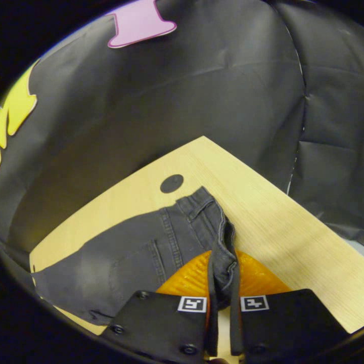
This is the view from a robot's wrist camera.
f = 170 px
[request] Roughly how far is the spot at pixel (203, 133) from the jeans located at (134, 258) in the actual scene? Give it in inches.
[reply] Roughly 13.8 inches.
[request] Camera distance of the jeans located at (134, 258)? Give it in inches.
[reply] Roughly 8.1 inches.
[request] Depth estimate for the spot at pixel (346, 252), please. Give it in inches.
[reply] Roughly 3.0 inches.
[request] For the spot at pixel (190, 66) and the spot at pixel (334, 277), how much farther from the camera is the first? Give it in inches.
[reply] Roughly 8.6 inches.
